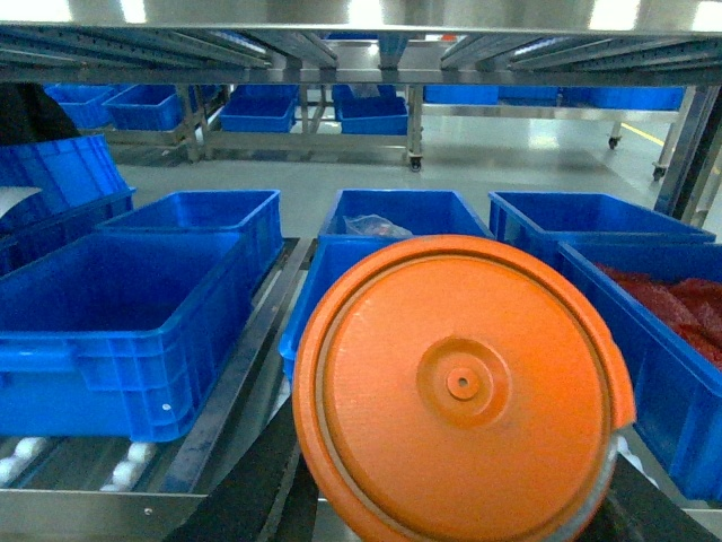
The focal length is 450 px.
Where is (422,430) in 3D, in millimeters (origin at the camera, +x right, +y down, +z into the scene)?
(8, 21, 64)

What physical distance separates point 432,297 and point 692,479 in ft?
2.063

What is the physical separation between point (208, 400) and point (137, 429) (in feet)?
0.311

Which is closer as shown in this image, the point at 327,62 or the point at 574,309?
the point at 574,309

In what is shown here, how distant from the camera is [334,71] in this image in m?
1.091

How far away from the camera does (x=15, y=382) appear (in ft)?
1.766

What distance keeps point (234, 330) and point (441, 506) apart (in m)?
0.789

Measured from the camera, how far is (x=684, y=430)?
51.5 cm

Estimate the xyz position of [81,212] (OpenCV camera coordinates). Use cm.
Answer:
(-69.3, -16.3, 108.1)

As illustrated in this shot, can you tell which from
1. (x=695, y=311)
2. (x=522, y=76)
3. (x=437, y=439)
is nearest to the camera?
(x=437, y=439)

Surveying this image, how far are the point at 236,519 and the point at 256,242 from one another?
1.049 meters

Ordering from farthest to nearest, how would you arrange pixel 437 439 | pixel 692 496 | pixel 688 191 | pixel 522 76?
pixel 688 191 → pixel 522 76 → pixel 692 496 → pixel 437 439

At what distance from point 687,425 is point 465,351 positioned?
58.9cm

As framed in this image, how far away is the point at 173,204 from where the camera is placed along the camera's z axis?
1.291 meters

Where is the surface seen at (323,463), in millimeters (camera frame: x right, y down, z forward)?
(-6, 26, 63)

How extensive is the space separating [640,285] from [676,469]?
40.1 centimetres

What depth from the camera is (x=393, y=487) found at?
63mm

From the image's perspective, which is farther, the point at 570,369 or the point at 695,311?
the point at 695,311

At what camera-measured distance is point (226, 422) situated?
595mm

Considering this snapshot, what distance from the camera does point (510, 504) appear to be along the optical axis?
0.062 m

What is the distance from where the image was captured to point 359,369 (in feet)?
0.215

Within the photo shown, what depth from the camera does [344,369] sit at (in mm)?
66

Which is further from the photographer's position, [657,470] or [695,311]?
[695,311]
